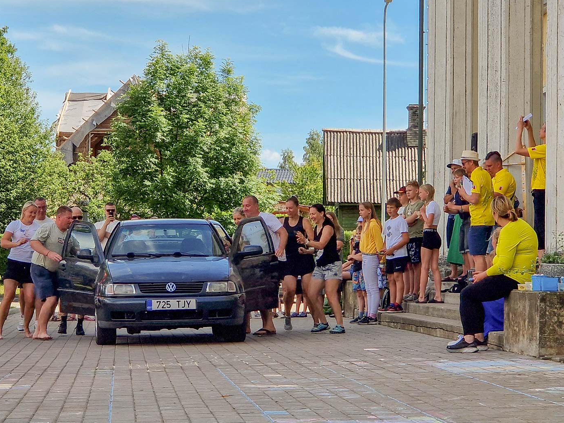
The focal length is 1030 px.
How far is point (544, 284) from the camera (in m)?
10.781
